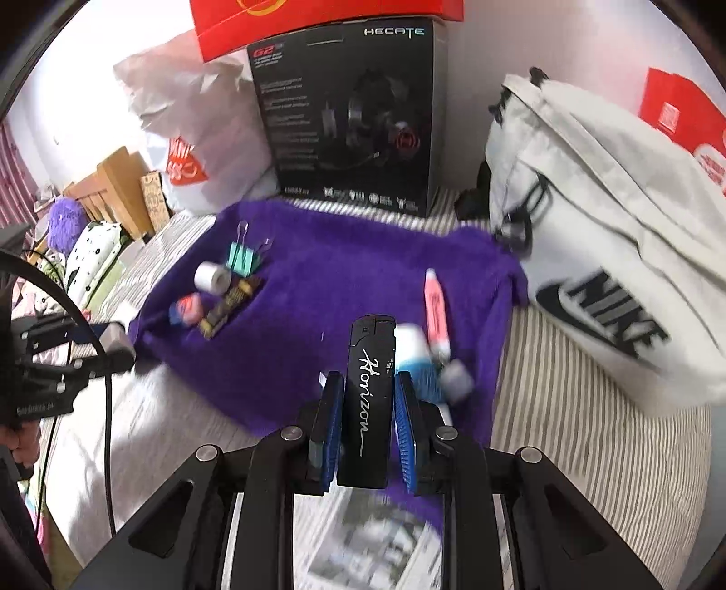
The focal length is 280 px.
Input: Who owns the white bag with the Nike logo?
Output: The photo can't tell us who owns the bag.
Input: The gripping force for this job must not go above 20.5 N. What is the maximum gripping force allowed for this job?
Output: The maximum gripping force allowed is 20.5 N.
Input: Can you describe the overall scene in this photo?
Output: A black gripper holds a dark rectangular object above a purple cloth with several small items on it, on a striped surface. Behind the cloth are a plastic bag, a black box and a white bag, and a second gripper is visible at the left edge.
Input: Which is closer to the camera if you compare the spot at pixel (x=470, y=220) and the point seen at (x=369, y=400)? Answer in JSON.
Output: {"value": "point seen at (x=369, y=400)"}
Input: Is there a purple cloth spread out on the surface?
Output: Yes, a purple cloth is spread out on the surface.
